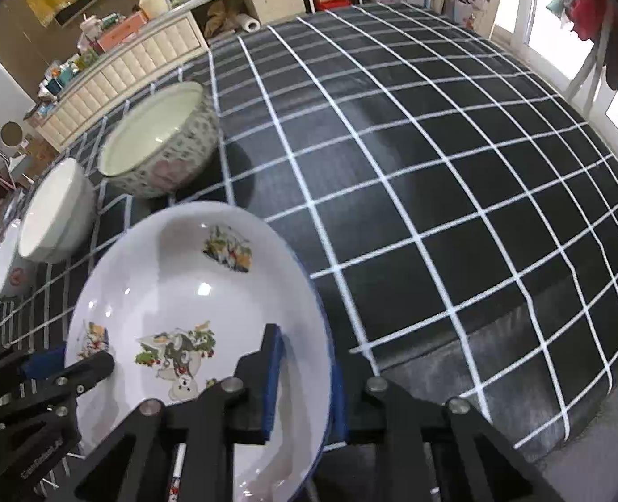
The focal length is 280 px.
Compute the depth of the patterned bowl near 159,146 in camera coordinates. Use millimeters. ~152 millimeters
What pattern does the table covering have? It has a grid of white lines on a black background.
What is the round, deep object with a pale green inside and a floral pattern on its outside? A bowl
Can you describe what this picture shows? A black gripper is at a large white dish with cartoon decorations on a table with a black and white grid covering, with several bowls lined up nearby and household clutter in the background.
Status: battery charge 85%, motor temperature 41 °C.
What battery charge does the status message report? 85%
